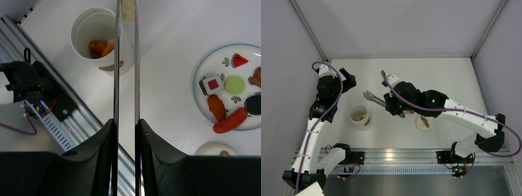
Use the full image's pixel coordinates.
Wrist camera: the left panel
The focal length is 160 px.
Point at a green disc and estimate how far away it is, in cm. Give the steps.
Pixel: (234, 84)
Edge pixels: (224, 85), (245, 85)
Span in the image = 245 - 224 = 21 px
Actual span ≈ 4.7 cm
Depth = focal length × actual span / span in the image = 160 × 4.7 / 21 = 35.8 cm
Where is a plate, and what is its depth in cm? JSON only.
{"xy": [195, 77], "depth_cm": 39.6}
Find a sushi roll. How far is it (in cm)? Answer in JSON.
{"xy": [211, 84], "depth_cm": 37.1}
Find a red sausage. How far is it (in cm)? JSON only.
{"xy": [230, 121], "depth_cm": 35.1}
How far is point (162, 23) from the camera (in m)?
0.43
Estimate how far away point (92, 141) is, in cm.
9.4
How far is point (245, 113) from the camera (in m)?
0.36
